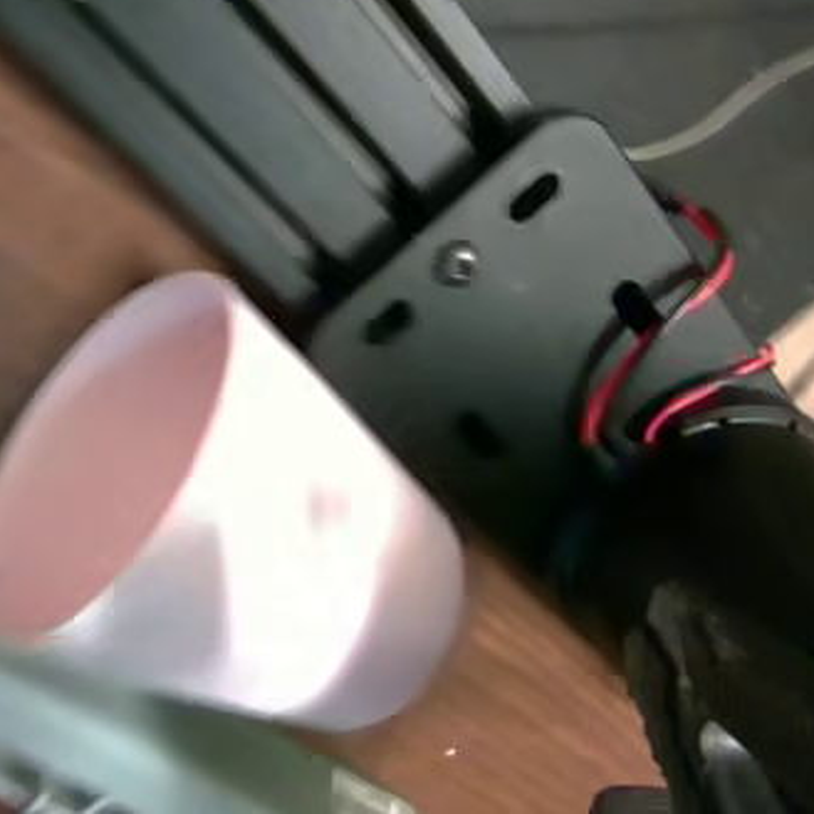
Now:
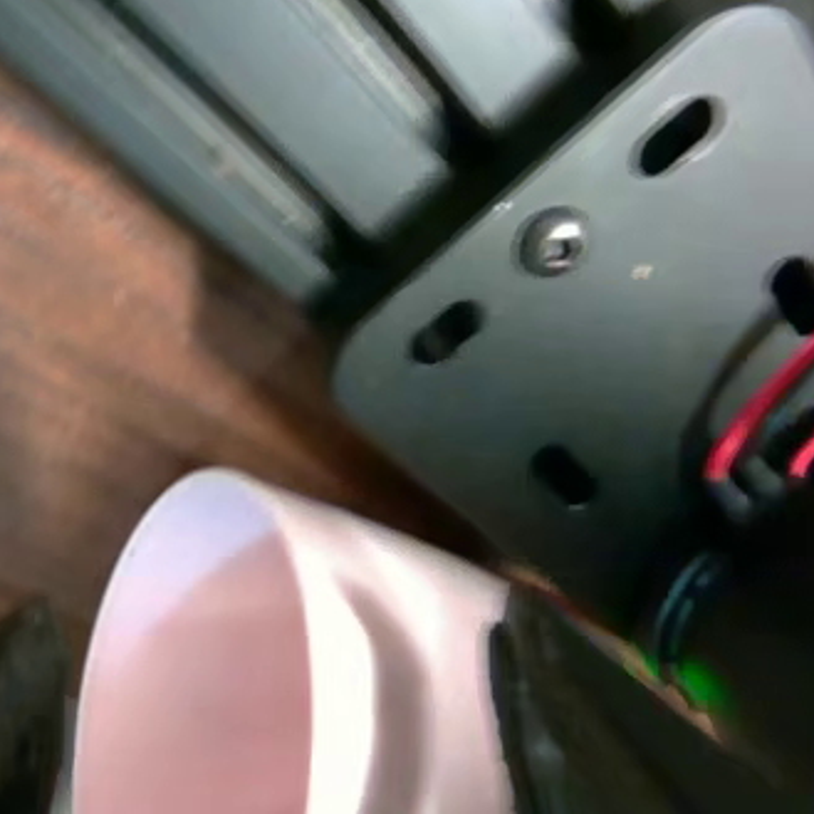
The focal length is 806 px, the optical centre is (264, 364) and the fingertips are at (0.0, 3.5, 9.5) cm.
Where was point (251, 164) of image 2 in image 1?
[264, 213]
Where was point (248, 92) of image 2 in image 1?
[263, 166]
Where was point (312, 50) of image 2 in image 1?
[304, 141]
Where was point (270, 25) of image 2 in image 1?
[277, 125]
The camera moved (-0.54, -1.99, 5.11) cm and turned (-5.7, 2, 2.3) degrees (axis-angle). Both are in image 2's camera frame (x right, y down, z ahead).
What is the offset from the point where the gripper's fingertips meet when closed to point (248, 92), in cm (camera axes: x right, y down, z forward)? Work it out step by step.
Match in image 1: (263, 166)
Lens distortion: small
Without the rotation = (263, 166) rotated by (5.7, -2, -2.3) degrees = (225, 79)
Disparity in x = 225 - 248 = -23 px
Pixels from centre = 225 - 264 = -39 px
Depth = (focal length * move right - pixels from centre * move ahead) / disparity = (806 * (-0.54) - (-39) * 5.11) / (-23) = (-435.24 - (-199.29)) / (-23) = -235.95 / (-23) = 10.3 cm
Right of the camera = (x - centre x) * depth / focal length = (248 - 264) * 10.3 / 806 = -0.2 cm
Down from the camera = (y - centre y) * depth / focal length = (92 - 364) * 10.3 / 806 = -3.5 cm
Offset = (right, down, depth) - fingertips = (-0.2, -3.5, 10.3) - (0.0, 3.5, 9.5) = (-0.2, -7.0, 0.8) cm
Between the fingers? no
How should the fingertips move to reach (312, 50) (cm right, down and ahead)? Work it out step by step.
Match in image 1: (304, 141)
Lens distortion: small
Without the rotation = (304, 141) rotated by (5.7, -2, -2.3) degrees = (266, 51)
Disparity in x = 266 - 312 = -46 px
Pixels from centre = 266 - 264 = 2 px
Depth = (focal length * move right - pixels from centre * move ahead) / disparity = (806 * (-0.54) - 2 * 5.11) / (-46) = (-435.24 - 10.22) / (-46) = -445.46 / (-46) = 9.7 cm
Right of the camera = (x - centre x) * depth / focal length = (312 - 264) * 9.7 / 806 = 0.6 cm
Down from the camera = (y - centre y) * depth / focal length = (50 - 364) * 9.7 / 806 = -3.8 cm
Offset = (right, down, depth) - fingertips = (0.6, -3.8, 9.7) - (0.0, 3.5, 9.5) = (0.6, -7.3, 0.2) cm
Between the fingers? no
